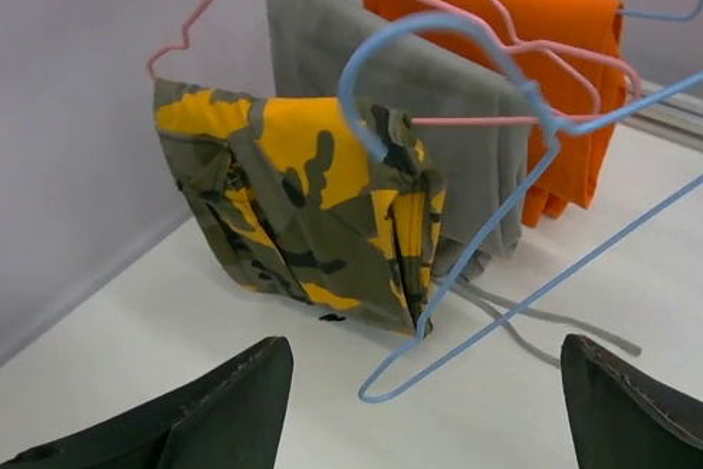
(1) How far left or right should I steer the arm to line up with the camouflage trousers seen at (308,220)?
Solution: 0.097 m left
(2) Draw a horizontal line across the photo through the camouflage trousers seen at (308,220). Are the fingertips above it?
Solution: no
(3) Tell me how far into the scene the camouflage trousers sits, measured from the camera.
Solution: ~0.469 m
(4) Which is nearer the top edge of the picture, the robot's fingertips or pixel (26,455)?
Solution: the robot's fingertips
